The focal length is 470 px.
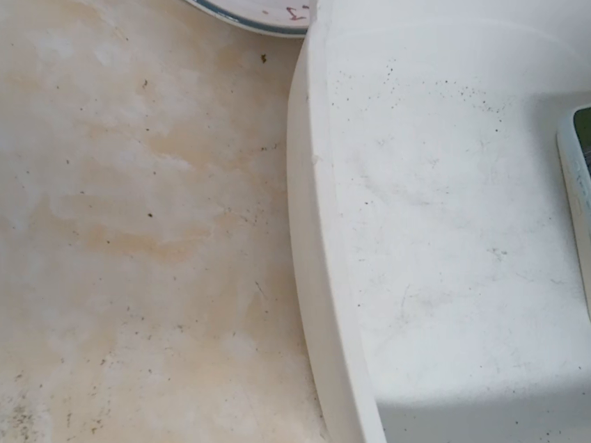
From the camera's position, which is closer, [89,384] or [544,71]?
[89,384]

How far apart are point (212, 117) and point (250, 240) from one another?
65 mm

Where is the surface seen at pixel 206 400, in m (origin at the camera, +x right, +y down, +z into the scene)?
(-0.043, 0.080, 0.212)

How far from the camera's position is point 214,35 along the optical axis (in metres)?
0.266

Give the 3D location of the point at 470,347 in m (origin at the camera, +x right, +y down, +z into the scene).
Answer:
(0.105, 0.073, 0.289)

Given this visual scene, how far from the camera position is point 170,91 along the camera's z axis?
9.62 inches

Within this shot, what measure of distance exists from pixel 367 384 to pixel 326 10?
0.137 m

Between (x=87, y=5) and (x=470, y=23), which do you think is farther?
(x=470, y=23)

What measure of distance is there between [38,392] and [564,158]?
14.50 inches

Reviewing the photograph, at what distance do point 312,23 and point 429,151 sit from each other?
14.6cm

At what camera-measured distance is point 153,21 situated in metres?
0.250

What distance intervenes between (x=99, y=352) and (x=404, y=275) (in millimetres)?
173

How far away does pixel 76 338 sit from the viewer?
193 millimetres

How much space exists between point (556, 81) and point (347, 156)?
0.186m

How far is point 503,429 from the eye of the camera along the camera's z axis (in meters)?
0.285

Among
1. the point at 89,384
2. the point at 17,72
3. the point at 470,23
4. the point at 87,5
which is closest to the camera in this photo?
the point at 89,384

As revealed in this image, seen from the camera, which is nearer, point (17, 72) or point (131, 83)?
point (17, 72)

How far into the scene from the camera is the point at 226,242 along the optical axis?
237mm

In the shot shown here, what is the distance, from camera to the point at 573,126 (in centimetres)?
35.6

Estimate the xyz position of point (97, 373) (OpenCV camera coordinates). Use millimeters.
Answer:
(-87, 63, 193)

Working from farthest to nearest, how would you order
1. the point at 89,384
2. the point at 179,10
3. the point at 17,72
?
the point at 179,10
the point at 17,72
the point at 89,384

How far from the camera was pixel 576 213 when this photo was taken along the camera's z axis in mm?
358

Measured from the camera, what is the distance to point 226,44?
26.8 centimetres
